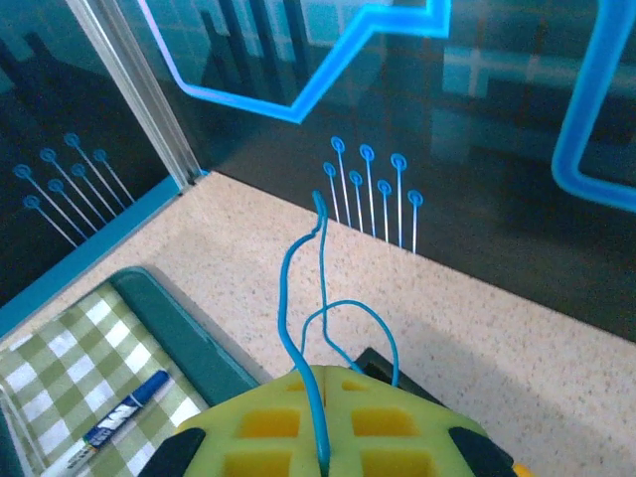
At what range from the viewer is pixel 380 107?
1.142 feet

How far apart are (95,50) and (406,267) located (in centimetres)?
49.6

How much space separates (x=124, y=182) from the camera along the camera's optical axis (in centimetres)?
61.3

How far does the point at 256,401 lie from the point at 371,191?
37.7 cm

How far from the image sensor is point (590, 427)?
31.0cm

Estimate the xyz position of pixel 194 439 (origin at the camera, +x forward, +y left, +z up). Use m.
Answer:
(0.061, 0.020, -0.031)

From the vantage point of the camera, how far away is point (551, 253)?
33.8 cm

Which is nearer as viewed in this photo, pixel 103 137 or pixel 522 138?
pixel 522 138

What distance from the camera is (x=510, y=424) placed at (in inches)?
12.66

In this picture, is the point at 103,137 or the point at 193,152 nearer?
the point at 103,137

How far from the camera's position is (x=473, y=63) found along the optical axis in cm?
27.1

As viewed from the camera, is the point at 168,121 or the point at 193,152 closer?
the point at 168,121

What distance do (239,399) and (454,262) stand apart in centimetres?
38.6

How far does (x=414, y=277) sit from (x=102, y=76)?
498 mm

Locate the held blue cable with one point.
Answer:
(283,308)

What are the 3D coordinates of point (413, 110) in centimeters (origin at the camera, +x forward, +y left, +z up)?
(32.8, -8.0, 11.2)

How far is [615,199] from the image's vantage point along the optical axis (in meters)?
0.273

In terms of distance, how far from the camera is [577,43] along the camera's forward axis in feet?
0.746
